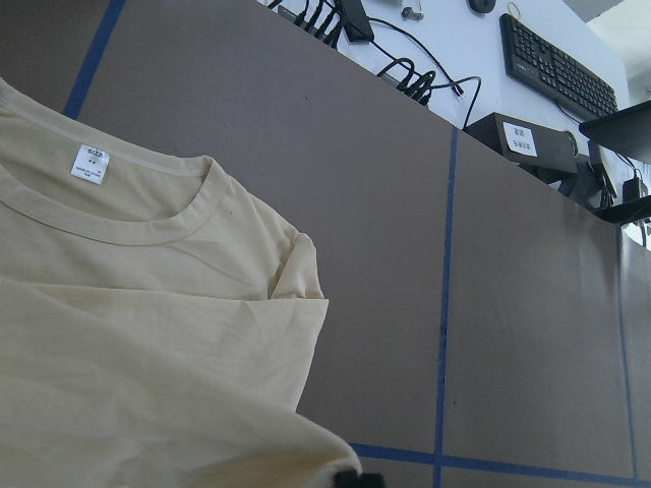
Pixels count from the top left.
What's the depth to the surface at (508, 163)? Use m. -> 0.675 metres or so.
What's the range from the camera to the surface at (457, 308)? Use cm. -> 53.9 centimetres or so.
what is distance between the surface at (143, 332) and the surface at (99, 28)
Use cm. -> Straight line: 24.2 centimetres.
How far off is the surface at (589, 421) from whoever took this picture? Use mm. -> It's about 638 millimetres away.
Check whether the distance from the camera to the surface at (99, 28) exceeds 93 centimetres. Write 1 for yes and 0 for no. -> 0
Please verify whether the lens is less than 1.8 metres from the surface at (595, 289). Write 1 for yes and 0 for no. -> 1
